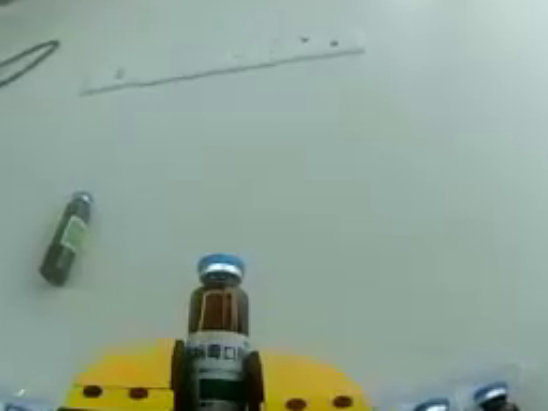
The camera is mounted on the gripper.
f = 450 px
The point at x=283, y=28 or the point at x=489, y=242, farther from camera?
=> the point at x=283, y=28
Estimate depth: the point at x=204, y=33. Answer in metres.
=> ~0.508 m
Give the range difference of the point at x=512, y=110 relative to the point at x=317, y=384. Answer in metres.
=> ~0.217 m
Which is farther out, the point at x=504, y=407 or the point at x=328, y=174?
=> the point at x=328, y=174
